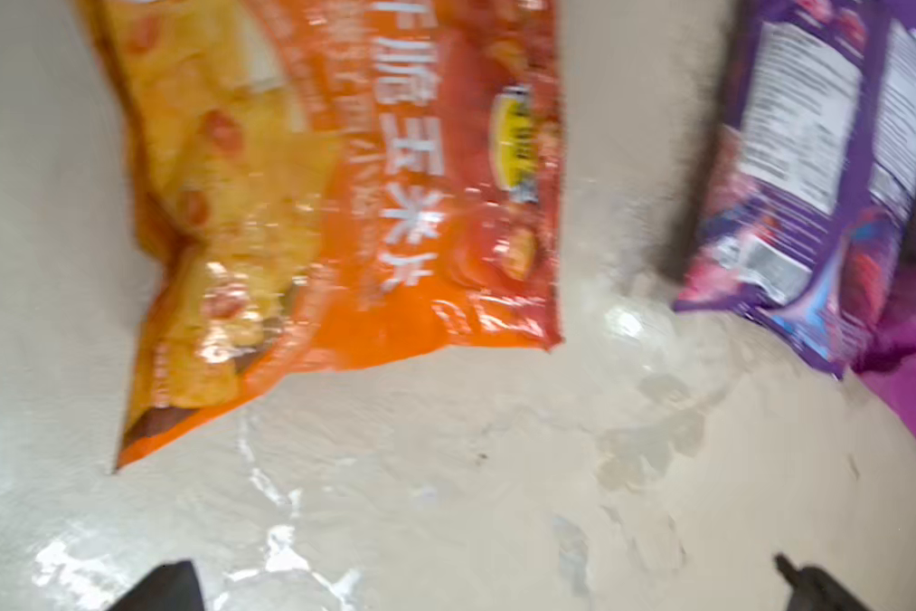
Query: Is the barcode label seen at <773, 269> found on the right side of the jaws from the camera's view? Reply YES or NO.
Result: YES
Query: Tell me the along-axis distance from the gripper's tips to the barcode label seen at <773, 269>. (in cm)
Result: 14.9 cm
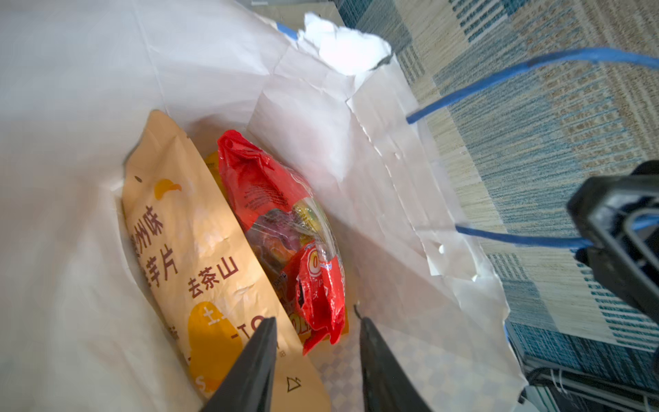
Query: Is the yellow mango packet seen at <209, 284> found on the right side of the jaws from the camera's view? Reply YES or NO.
Result: NO
Query: Tell me the along-axis distance from the gripper's tips to the yellow mango packet seen at <209, 284>. (in cm)
Result: 7.8 cm
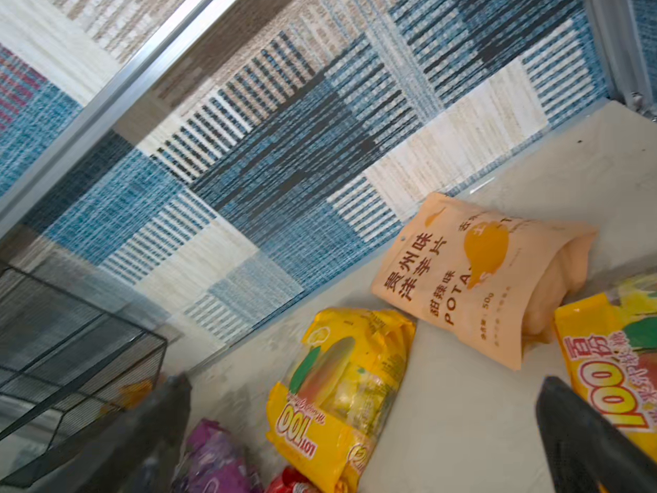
Query: Is the pale orange packet seen at <479, 270> found on the right side of the jaws from the camera's view? Reply YES or NO.
Result: YES
Query: Tell me the along-axis distance from the gripper's tips to the yellow mango snack packet seen at <332, 398>. (in cm)
Result: 17.9 cm
